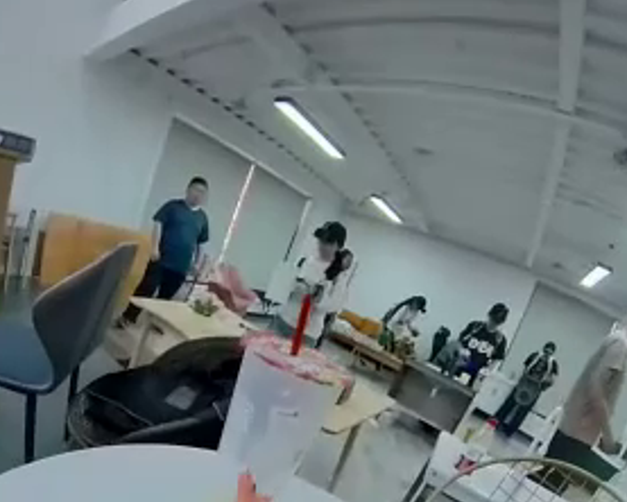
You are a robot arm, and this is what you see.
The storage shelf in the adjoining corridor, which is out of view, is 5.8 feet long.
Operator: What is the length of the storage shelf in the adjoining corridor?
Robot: The storage shelf in the adjoining corridor is 5.8 feet long.
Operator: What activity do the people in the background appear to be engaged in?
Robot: Standing and working around tables
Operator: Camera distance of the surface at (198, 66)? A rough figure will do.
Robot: The depth is 3.4 meters.
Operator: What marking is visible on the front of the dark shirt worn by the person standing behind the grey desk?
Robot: The dark shirt has large white lettering across its front.
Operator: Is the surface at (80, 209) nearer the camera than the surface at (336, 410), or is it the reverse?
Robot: The surface at (336, 410) is closest.
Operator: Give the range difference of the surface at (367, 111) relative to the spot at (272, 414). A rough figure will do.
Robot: Depth difference is 3.2 meters.
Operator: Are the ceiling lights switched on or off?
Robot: Switched on
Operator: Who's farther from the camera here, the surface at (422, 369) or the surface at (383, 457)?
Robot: The farther one is the surface at (422, 369).
